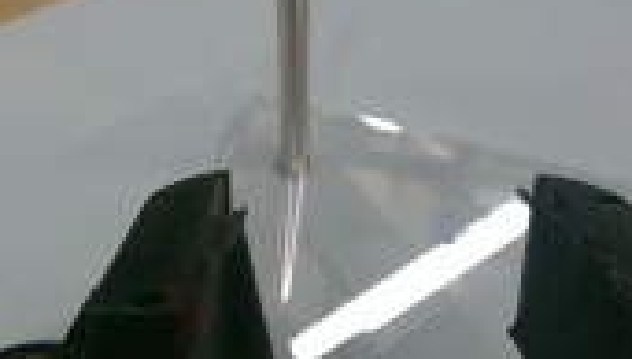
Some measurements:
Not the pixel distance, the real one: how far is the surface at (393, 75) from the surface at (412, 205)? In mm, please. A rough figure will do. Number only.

41

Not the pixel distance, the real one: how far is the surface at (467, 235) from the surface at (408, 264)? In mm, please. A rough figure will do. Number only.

16

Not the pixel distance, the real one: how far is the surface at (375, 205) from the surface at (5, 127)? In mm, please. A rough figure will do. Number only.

92

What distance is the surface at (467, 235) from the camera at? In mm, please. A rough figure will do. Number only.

181

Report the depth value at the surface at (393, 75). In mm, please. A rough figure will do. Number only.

210

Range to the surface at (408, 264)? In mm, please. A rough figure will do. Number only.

176

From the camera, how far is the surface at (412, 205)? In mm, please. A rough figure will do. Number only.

185

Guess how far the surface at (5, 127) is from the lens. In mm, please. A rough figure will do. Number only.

195

